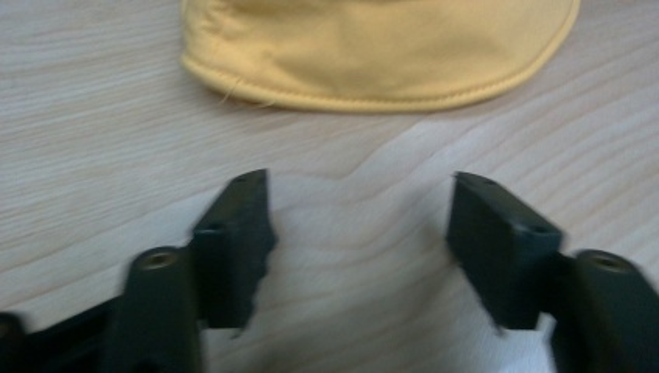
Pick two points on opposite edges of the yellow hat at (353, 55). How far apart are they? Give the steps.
True size ≈ 14.2 cm
Edge pixels: (184, 55), (550, 55)
Size in the image = 550 - 184 = 366 px
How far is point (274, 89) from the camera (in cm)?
12.0
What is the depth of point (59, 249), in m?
0.107
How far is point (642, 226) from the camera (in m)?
0.112
